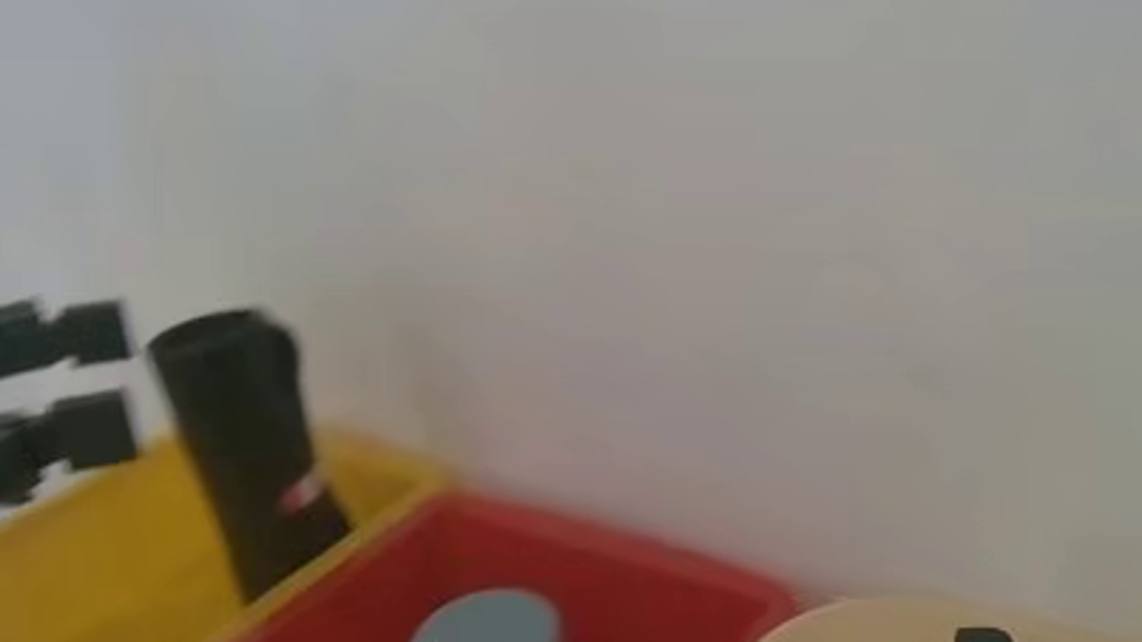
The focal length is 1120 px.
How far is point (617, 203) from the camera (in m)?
0.388
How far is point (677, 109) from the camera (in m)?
0.355
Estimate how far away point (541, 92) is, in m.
0.384
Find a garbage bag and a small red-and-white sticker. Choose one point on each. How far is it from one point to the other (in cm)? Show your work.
Garbage bag: pixel (245, 444), depth ≈ 42.5 cm
Small red-and-white sticker: pixel (302, 495), depth ≈ 44.8 cm
Difference in the image plane ≈ 2.5 cm
Depth difference = 44.8 - 42.5 = 2.3 cm
Total distance = √(difference in the image plane² + depth difference²) = √(2.5² + 2.3²) = 3.4 cm
